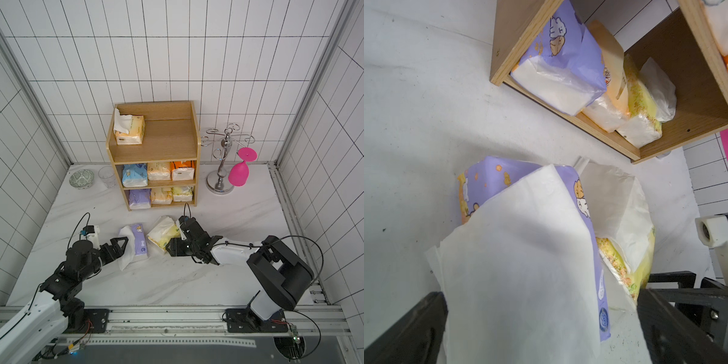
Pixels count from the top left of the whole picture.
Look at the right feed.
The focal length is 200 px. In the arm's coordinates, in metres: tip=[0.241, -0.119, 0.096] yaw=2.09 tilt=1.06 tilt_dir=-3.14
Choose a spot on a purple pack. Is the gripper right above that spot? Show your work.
Purple pack: pixel (487, 182)
Going straight down, the gripper lands at: (461, 288)
Error right in the picture ≈ -0.015 m (measured in the arm's xy plane; from this camera angle, the point appears right of the landing spot)
Error up in the picture ≈ 0.059 m
Picture right, in the arm's axes = (cos(yaw), sin(yaw)) = (cos(2.09), sin(2.09)) = (-0.496, 0.868)
Picture up, in the arm's axes = (-sin(yaw), cos(yaw)) = (-0.868, -0.496)
Move = error right × picture right + error up × picture up = -0.015 × (-0.496, 0.868) + 0.059 × (-0.868, -0.496) = (-0.044, -0.042) m
Goal = tip + move = (0.241, -0.119) + (-0.044, -0.042) = (0.197, -0.161) m
Distance to move = √((-0.044)² + (-0.042)²) = 0.061 m
Lined up (within 0.02 m)? 0.061 ≥ 0.02, so no
